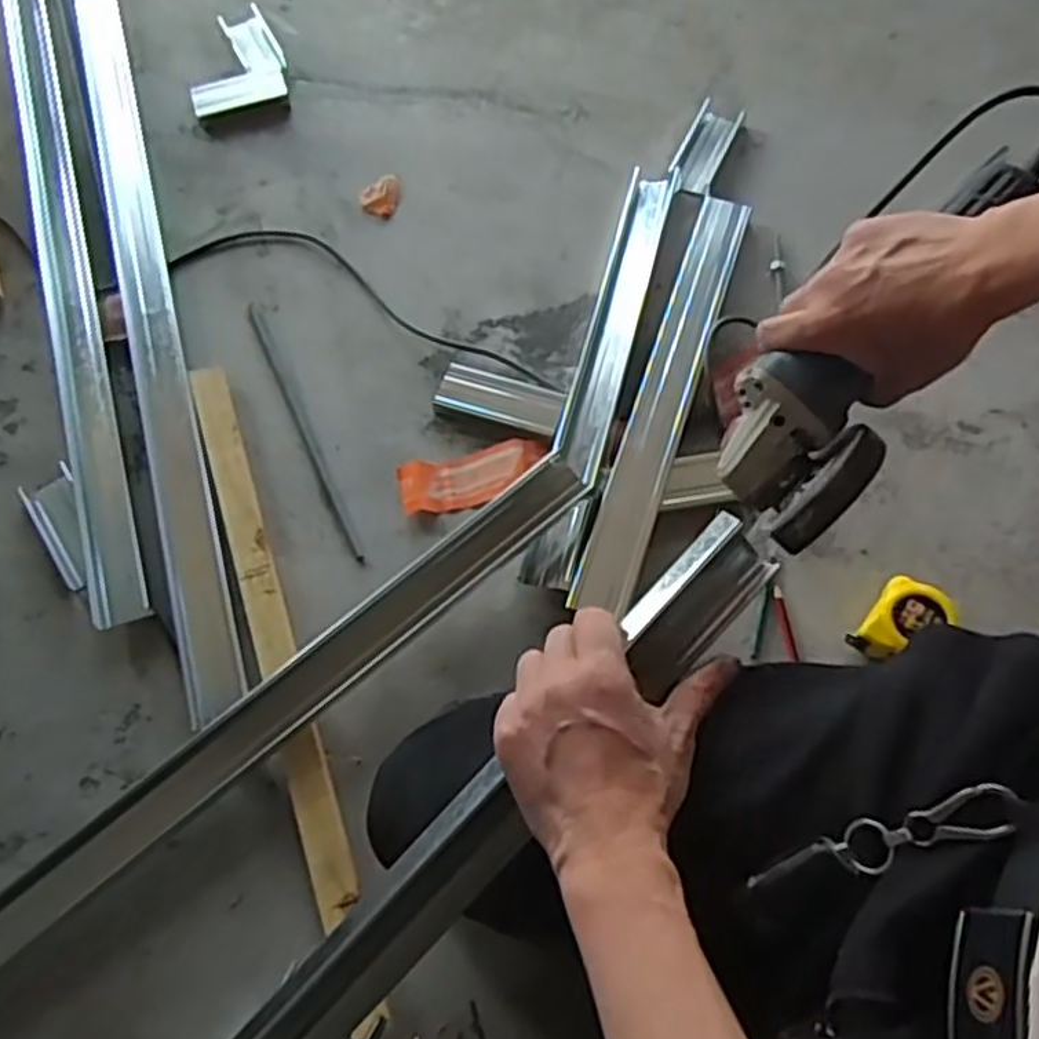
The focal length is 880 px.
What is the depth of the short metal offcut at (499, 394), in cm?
85.0
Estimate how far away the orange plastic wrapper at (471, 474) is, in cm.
82.3
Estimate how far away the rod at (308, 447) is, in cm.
85.5
